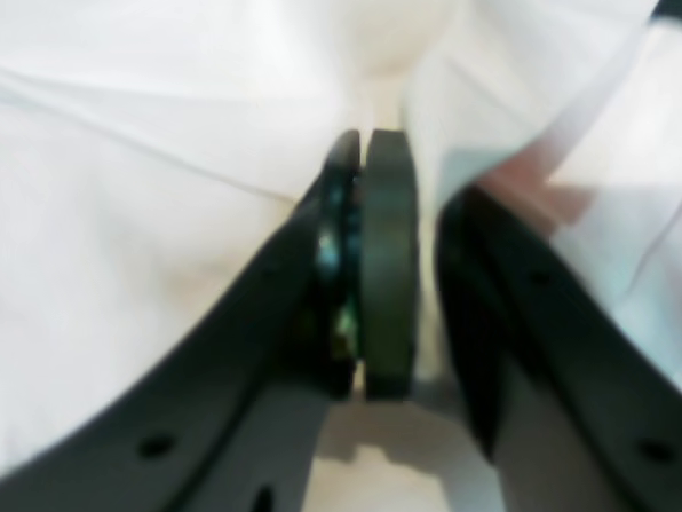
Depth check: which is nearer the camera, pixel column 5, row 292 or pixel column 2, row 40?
pixel column 2, row 40

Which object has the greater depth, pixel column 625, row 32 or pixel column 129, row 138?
pixel column 129, row 138

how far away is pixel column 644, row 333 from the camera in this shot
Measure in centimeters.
16.2 centimeters

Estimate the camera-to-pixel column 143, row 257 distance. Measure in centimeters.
21.3 centimeters

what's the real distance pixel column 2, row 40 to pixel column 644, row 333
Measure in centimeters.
20.7 centimeters

